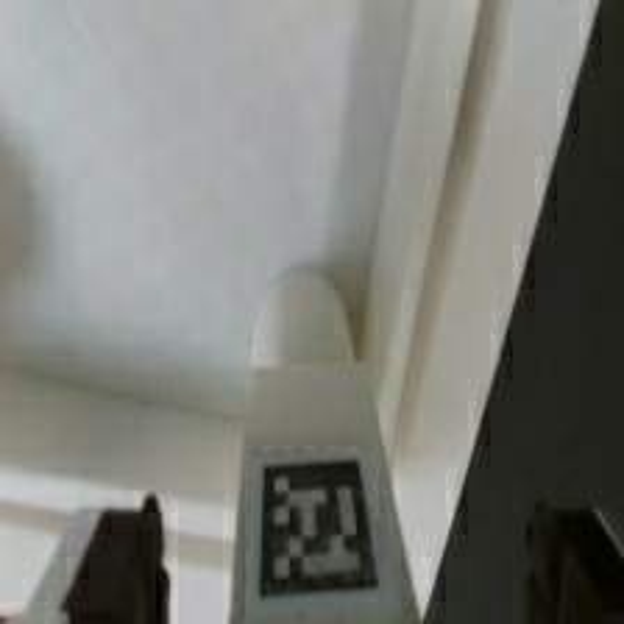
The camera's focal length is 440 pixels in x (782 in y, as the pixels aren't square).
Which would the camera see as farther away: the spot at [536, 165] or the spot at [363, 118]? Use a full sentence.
As for the spot at [536, 165] and the spot at [363, 118], the farther away is the spot at [363, 118].
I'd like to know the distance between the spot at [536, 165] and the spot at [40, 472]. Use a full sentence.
In the real scene, the spot at [536, 165] and the spot at [40, 472] are separated by 13.4 centimetres, point to point.
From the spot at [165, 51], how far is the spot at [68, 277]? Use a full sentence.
The distance from the spot at [165, 51] to the spot at [68, 277] is 4.8 centimetres.
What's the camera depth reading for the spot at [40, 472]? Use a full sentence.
The image puts the spot at [40, 472] at a depth of 11.6 centimetres.
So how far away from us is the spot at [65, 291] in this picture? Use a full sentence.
By my estimate, the spot at [65, 291] is 13.1 centimetres from the camera.
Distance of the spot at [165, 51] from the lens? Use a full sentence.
The spot at [165, 51] sits 12.1 centimetres from the camera.
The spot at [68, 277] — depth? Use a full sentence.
From the lens, the spot at [68, 277] is about 13.1 centimetres away.
